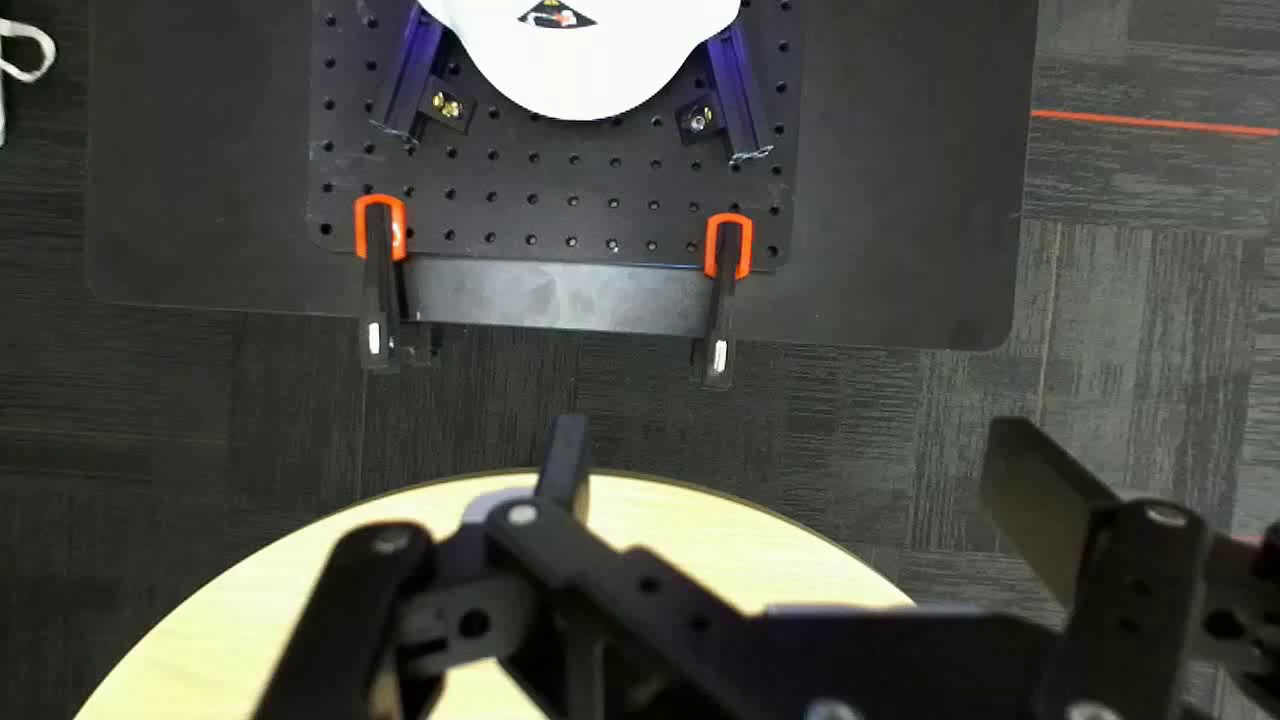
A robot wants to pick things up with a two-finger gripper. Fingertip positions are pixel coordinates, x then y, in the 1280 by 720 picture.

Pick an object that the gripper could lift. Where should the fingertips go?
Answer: [[356, 283], [412, 283]]

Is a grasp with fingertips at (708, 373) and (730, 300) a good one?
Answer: No

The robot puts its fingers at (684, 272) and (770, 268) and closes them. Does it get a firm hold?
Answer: Yes

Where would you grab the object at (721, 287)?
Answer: [[697, 292], [745, 298]]

